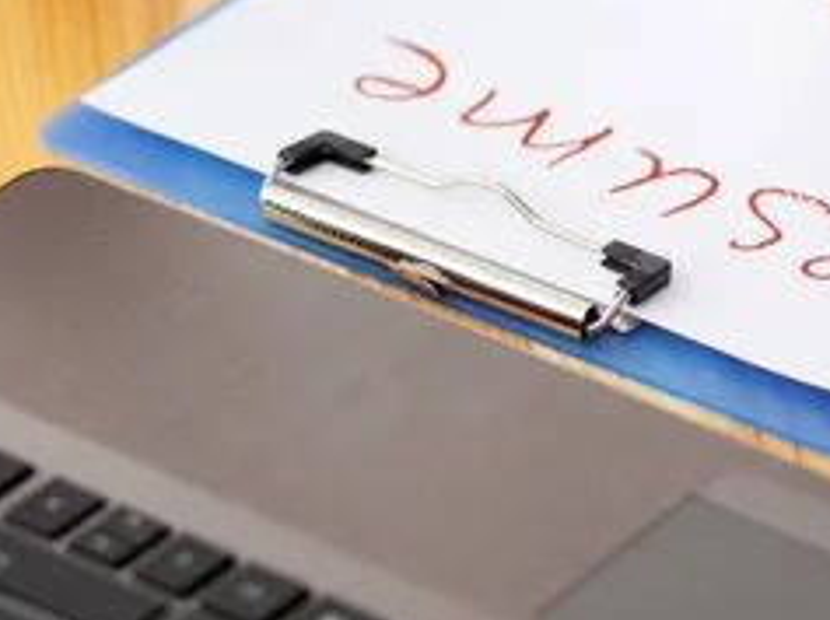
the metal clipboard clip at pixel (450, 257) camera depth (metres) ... 1.001
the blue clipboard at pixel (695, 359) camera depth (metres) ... 0.989
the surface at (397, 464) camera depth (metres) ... 0.945
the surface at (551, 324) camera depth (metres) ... 0.995
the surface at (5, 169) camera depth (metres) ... 1.048
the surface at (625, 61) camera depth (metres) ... 1.089
